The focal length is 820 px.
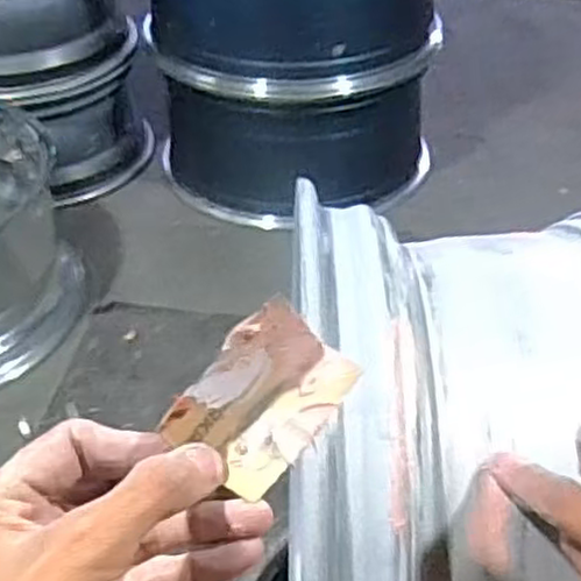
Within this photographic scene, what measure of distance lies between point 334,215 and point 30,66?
112.4 cm

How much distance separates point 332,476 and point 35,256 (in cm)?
95.9

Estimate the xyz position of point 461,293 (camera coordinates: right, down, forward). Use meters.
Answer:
(0.096, 0.003, 0.462)

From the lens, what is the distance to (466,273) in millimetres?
480

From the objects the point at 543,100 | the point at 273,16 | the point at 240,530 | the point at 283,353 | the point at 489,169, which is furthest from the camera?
the point at 543,100

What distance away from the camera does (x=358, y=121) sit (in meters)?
1.560

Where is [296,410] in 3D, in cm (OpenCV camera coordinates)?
(0.2, 4.5, 30.6)

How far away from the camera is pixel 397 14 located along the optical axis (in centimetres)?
137.5

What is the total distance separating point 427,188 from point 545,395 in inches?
46.63

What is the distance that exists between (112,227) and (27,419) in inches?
19.00

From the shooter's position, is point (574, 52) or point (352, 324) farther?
point (574, 52)

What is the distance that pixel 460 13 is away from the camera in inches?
78.03

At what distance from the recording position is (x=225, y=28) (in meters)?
1.352

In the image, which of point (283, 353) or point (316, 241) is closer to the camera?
point (283, 353)

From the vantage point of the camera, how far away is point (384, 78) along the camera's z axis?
1.461 m

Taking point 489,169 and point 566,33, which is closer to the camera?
point 489,169

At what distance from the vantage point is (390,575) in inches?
14.06

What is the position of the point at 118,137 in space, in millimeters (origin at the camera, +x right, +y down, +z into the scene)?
(-313, -270, 1586)

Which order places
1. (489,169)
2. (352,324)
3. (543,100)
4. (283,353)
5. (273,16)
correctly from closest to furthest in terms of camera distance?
1. (283,353)
2. (352,324)
3. (273,16)
4. (489,169)
5. (543,100)

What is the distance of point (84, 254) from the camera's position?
1415 mm

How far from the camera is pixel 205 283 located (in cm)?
139.9

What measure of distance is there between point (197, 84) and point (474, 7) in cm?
83.3

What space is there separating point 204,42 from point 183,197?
0.311 m
